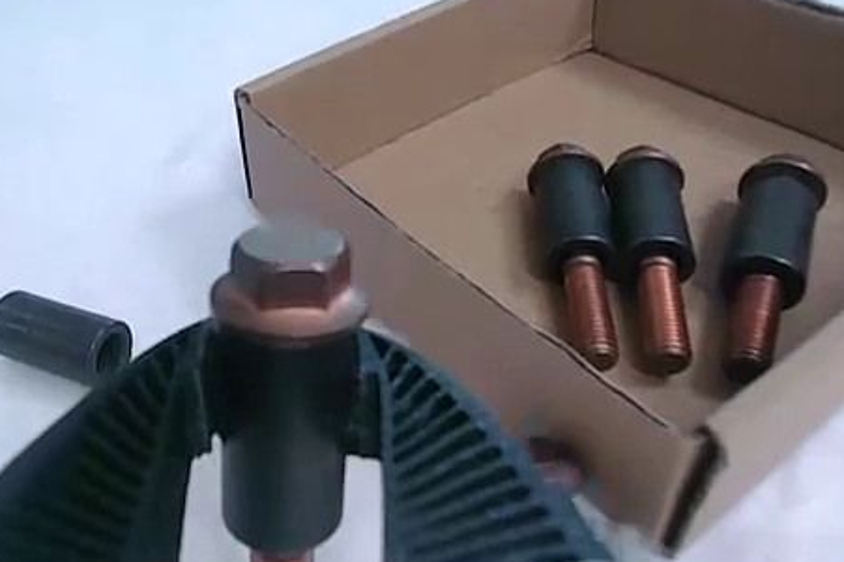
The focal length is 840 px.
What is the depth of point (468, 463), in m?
0.097
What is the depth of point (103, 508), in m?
0.091
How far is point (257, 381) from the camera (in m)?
0.112
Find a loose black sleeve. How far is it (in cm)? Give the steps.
Pixel: (57, 334)
Endpoints: (48, 371), (70, 306)
Apparent size = √((70 - 48)² + (371 - 306)²) = 69 px
Real size ≈ 1.8 cm
Depth = focal length · real size / apparent size = 840 · 1.8 / 69 = 21.9 cm
